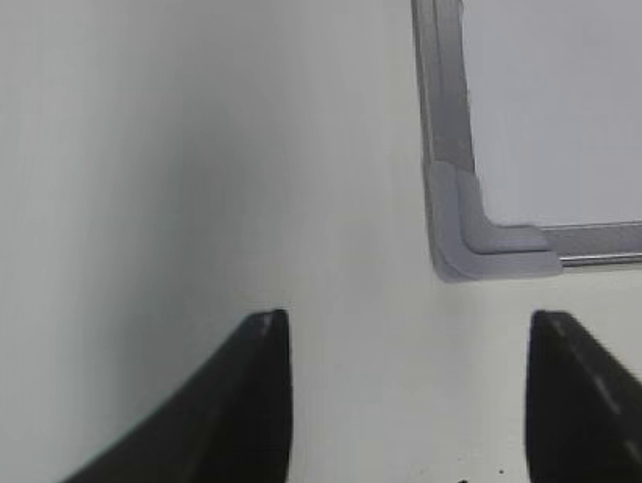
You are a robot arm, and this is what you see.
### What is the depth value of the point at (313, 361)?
roughly 0.304 m

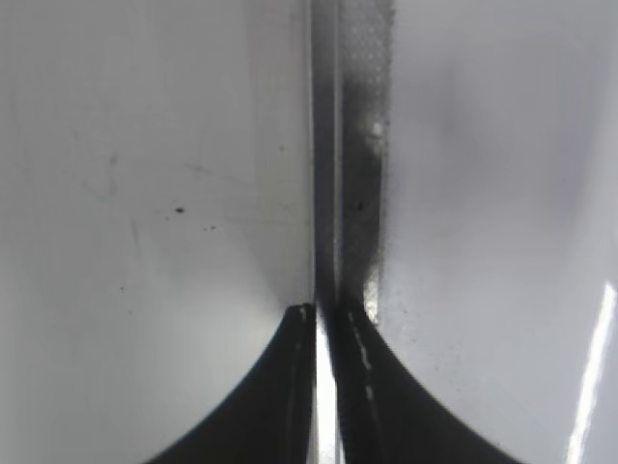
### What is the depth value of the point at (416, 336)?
roughly 0.129 m

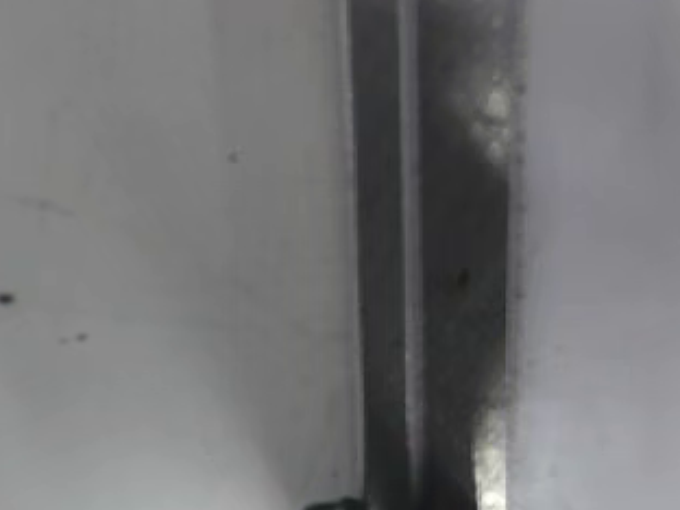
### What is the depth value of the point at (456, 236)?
roughly 0.112 m

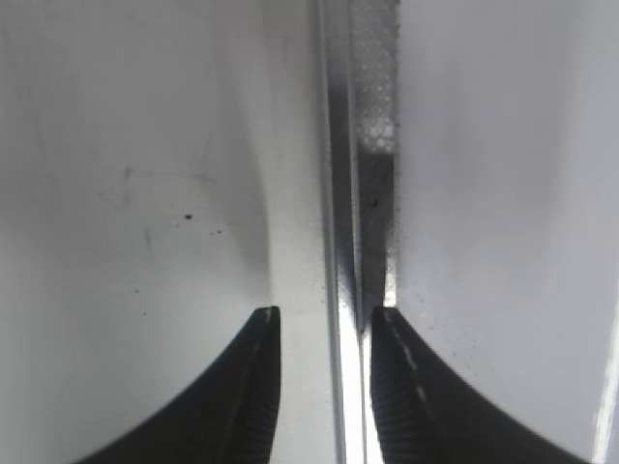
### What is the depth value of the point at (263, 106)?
roughly 0.114 m

